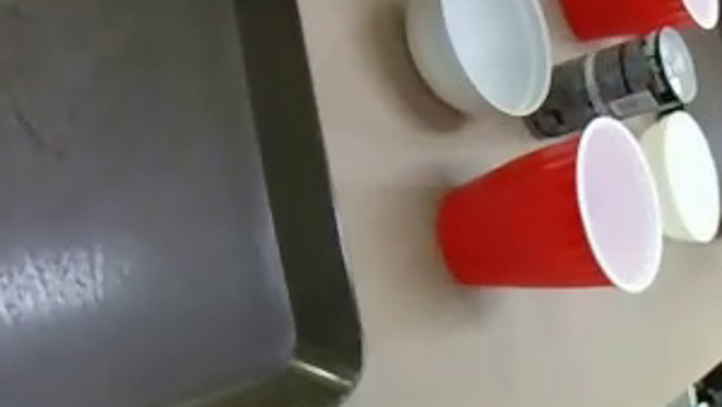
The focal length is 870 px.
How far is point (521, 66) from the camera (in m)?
0.553
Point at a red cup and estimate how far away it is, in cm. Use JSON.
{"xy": [564, 215], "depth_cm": 45.3}
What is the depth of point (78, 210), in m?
0.345
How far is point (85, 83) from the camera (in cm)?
35.3
